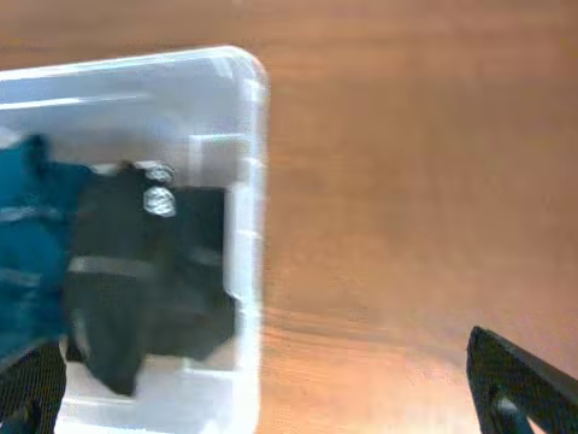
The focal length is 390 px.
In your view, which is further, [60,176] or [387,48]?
[387,48]

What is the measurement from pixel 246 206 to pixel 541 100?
321 mm

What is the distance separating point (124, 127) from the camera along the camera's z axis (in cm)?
39.6

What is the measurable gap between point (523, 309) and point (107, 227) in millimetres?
370

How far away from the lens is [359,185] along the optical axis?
40.1cm

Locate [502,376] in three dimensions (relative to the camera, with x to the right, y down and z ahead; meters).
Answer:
(0.040, 0.030, 0.077)

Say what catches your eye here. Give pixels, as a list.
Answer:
- clear container (251,241)

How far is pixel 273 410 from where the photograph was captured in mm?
370

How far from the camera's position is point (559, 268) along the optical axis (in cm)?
37.3

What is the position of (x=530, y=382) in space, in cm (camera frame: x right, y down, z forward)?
(4.2, 2.9, 7.2)

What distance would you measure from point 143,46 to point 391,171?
32.4 cm

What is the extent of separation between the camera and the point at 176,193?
13.57 inches

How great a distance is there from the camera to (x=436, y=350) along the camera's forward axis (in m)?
0.368

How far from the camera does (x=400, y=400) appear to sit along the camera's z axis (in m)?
0.363

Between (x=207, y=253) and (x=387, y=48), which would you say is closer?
(x=207, y=253)

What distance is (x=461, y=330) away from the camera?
369mm

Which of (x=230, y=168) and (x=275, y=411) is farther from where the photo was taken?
(x=230, y=168)

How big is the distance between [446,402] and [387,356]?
0.200 ft
